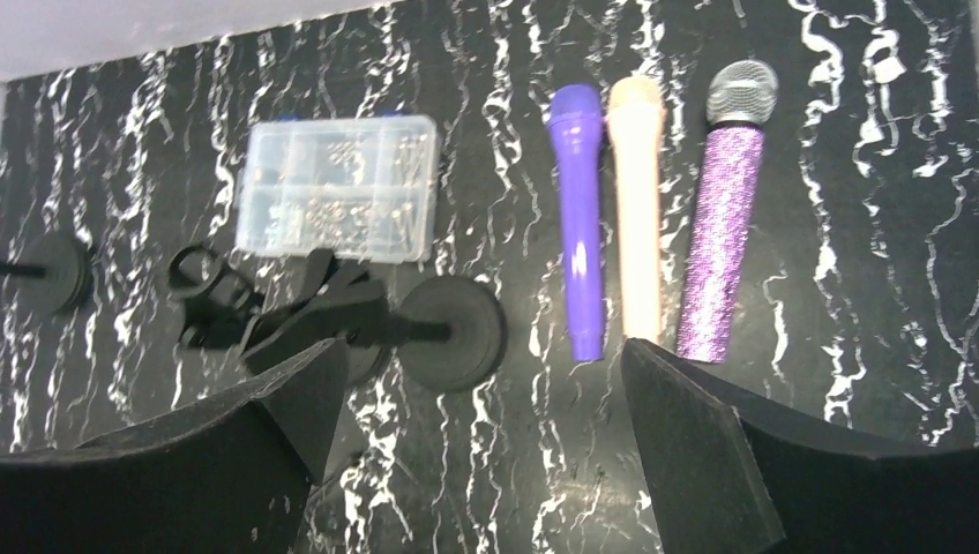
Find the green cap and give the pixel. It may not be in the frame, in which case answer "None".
None
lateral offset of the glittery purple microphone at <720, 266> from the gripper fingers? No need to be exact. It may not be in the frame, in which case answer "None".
18 cm right
